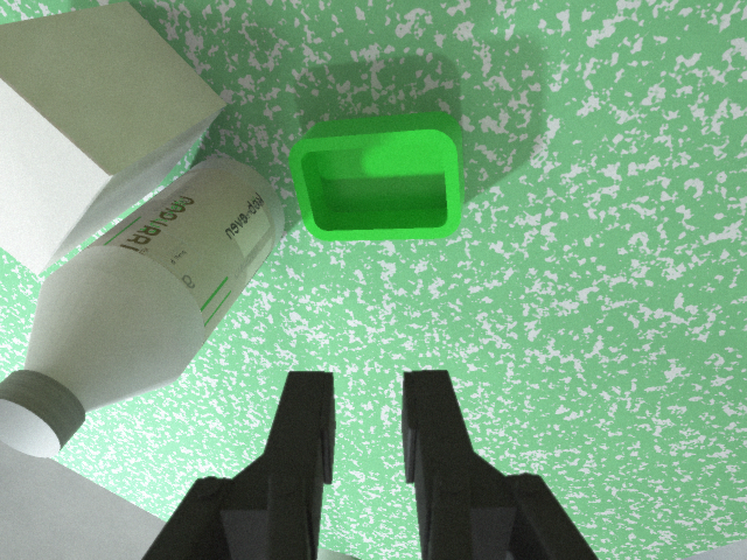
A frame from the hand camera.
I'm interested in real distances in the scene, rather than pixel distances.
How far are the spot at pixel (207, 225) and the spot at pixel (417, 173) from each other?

11 cm.

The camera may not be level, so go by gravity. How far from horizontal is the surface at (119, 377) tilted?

59 deg.

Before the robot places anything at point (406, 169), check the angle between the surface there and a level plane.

0 deg.

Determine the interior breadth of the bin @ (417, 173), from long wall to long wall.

4 cm.

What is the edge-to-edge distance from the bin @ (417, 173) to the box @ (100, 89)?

5 cm.

